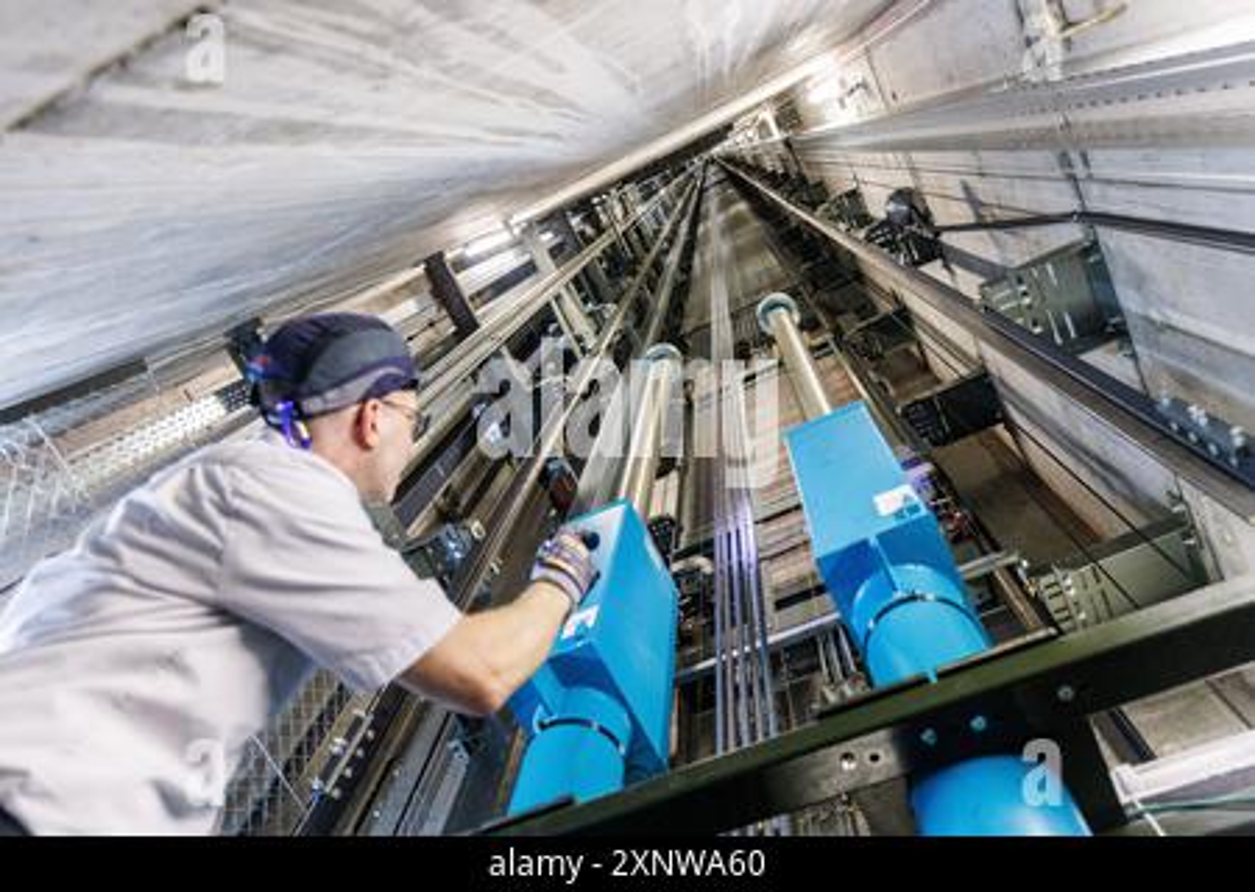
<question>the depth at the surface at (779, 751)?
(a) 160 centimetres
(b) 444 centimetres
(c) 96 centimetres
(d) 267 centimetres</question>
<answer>c</answer>
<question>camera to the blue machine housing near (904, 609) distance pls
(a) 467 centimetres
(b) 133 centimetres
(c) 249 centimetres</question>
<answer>b</answer>
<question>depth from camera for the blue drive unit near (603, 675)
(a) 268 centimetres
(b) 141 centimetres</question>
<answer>b</answer>
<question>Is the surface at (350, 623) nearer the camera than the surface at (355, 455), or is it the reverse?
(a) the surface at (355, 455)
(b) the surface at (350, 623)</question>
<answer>b</answer>
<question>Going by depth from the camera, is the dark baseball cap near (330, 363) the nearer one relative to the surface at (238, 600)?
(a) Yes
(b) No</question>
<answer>b</answer>
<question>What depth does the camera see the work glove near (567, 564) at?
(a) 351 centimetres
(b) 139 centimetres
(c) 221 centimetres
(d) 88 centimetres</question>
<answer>b</answer>
